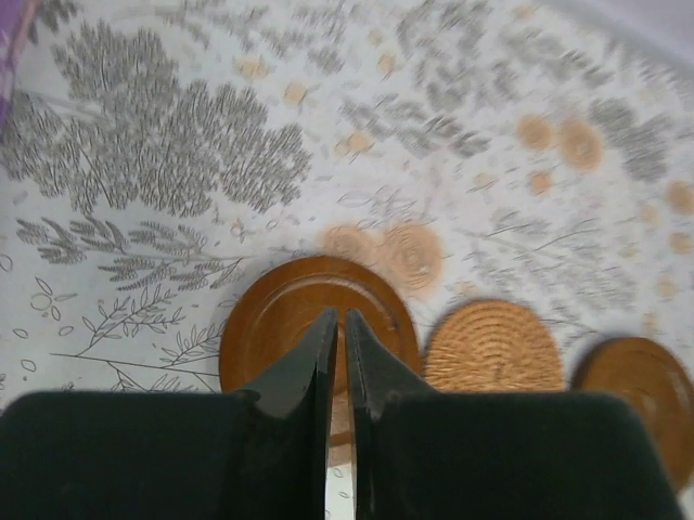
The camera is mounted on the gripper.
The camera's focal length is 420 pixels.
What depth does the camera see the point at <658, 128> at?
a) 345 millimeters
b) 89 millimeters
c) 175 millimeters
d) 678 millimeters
a
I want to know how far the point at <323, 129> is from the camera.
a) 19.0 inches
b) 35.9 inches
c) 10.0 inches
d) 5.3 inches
c
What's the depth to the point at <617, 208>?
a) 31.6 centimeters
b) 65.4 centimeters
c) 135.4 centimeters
a
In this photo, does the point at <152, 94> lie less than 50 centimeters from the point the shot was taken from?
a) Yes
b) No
a
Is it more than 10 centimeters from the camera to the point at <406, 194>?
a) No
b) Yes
b
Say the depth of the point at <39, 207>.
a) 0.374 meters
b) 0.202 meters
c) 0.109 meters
b
